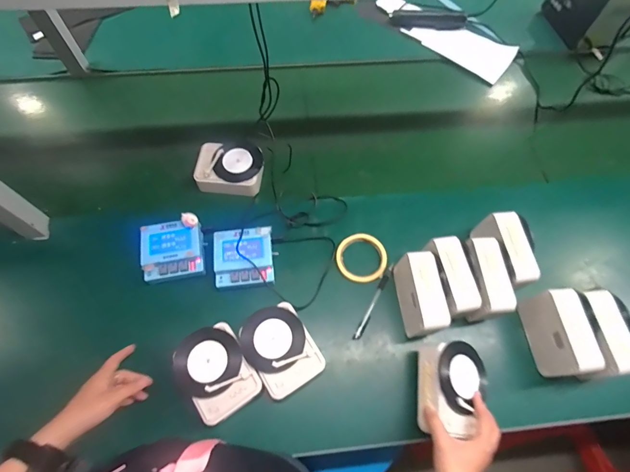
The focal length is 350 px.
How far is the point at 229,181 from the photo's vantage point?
0.708 m

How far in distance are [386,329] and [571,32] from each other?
3.000ft

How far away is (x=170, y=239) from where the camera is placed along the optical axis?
638 mm

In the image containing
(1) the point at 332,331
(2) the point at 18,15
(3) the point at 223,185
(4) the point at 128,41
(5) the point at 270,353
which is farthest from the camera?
(4) the point at 128,41

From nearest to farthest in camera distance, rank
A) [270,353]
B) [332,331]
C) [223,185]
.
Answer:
[270,353] → [332,331] → [223,185]

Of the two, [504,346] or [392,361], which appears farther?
[504,346]

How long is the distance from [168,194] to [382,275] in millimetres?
500

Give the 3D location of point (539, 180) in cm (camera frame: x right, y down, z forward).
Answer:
(46.9, -11.7, 74.1)

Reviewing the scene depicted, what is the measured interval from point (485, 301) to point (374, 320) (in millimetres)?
182

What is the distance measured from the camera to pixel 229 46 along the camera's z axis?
1169mm

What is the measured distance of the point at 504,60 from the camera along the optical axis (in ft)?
2.990

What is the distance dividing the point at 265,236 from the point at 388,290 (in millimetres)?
243

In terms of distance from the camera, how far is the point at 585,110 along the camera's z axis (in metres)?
0.854

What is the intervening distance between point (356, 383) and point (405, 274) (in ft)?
0.679

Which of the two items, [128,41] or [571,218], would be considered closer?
[571,218]

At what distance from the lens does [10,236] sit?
2.163 feet

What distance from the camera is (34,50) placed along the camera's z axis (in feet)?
3.043

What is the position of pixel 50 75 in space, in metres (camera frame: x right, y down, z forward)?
(-0.648, -0.393, 0.867)

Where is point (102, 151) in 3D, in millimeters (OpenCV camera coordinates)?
(-487, -194, 811)

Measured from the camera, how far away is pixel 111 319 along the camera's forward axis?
87.3 centimetres

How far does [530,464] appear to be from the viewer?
1.164 m

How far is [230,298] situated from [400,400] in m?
0.532

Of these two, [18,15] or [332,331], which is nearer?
[332,331]
